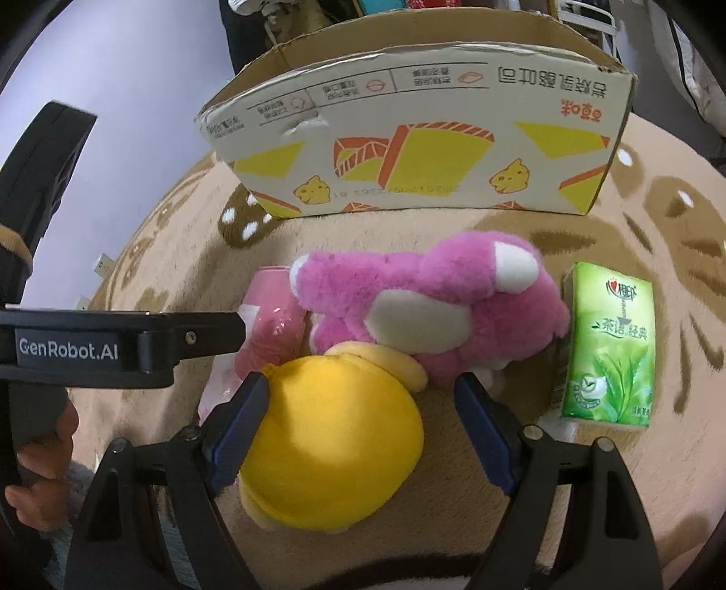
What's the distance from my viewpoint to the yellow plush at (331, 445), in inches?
approximately 3.7in

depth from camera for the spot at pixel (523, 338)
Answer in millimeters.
approximately 94mm

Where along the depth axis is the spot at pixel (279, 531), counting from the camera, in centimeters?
approximately 11.1cm

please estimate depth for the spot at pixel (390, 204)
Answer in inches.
approximately 7.1in

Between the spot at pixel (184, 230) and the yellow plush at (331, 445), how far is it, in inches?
approximately 11.6in

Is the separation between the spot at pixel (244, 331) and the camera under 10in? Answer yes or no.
yes

